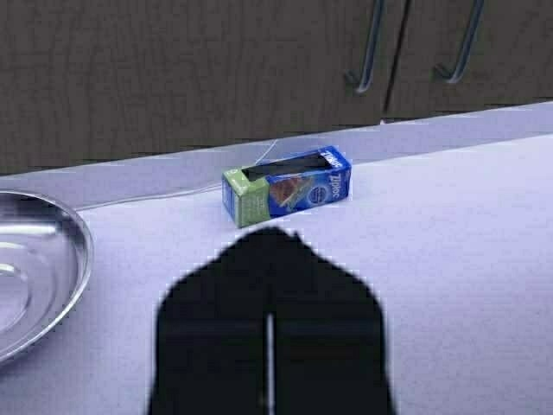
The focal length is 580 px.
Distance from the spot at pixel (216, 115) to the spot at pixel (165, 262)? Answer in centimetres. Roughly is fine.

20

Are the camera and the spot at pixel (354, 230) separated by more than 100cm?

nope

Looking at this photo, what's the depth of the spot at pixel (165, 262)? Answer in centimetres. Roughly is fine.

73

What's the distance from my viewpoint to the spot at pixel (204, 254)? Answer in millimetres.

744

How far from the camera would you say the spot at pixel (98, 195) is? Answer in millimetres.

752

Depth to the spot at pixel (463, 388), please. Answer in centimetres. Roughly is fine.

62

